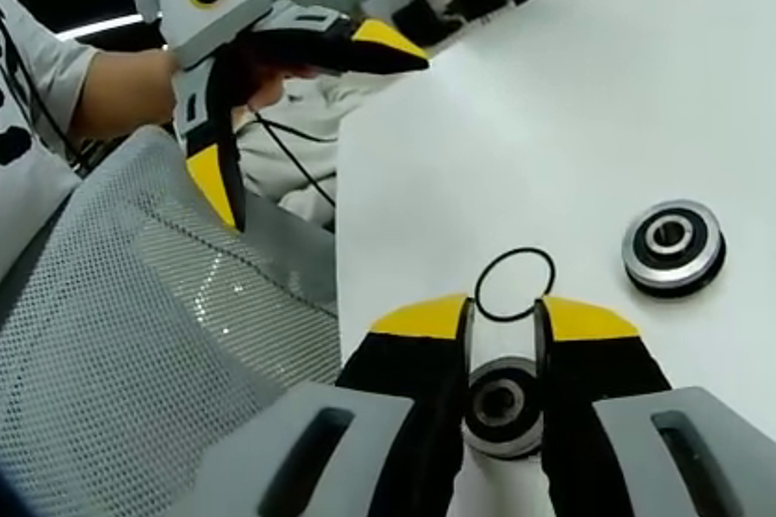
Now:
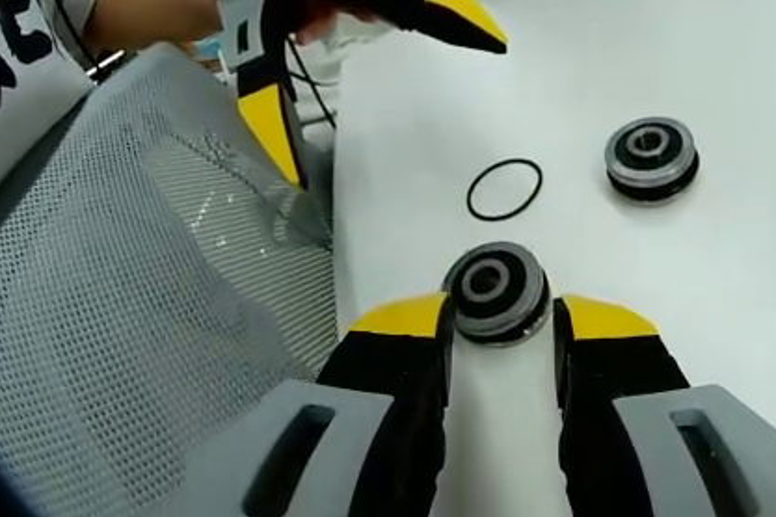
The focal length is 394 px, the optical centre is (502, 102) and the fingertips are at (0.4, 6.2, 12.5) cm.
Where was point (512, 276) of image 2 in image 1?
[526, 398]
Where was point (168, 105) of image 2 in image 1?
[159, 191]
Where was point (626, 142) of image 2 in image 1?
[645, 232]
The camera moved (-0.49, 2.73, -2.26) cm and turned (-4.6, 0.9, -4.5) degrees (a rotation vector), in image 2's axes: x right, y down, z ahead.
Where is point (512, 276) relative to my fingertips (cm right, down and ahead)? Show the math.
In image 1: (526, 398)
Lens distortion: too large to triangulate
Depth ≈ 13.7 cm
Right of the camera ≈ 0.4 cm
Down from the camera ≈ 6.5 cm
From the fingertips = (right, down, depth) - fingertips = (0.4, 6.5, 13.7) - (0.4, 6.2, 12.5) = (0.0, 0.3, 1.2) cm
Would the fingertips close on that exact spot? maybe
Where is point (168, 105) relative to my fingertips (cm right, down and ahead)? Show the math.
In image 1: (159, 191)
Lens distortion: too large to triangulate
Depth ≈ 20.0 cm
Right of the camera ≈ -23.2 cm
Down from the camera ≈ 0.2 cm
From the fingertips = (right, down, depth) - fingertips = (-23.2, 0.2, 20.0) - (0.4, 6.2, 12.5) = (-23.6, -6.0, 7.5) cm
Would the fingertips close on that exact spot? no
